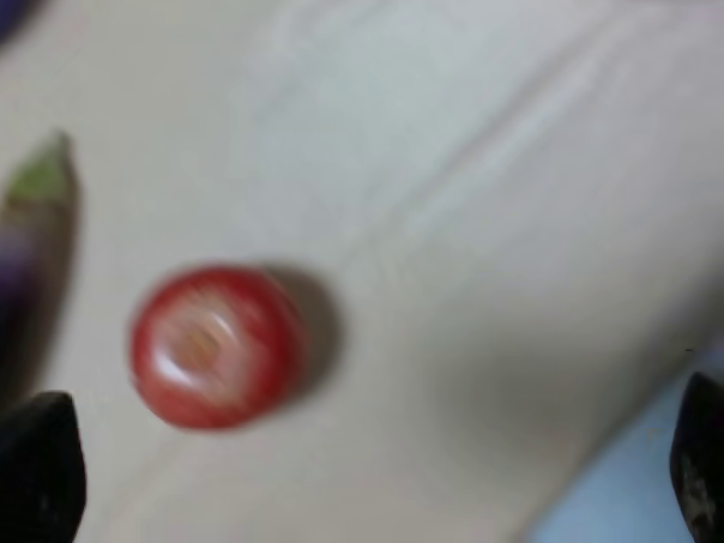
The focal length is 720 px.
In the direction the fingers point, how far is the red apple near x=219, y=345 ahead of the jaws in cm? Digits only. 15
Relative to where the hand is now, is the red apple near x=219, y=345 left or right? left
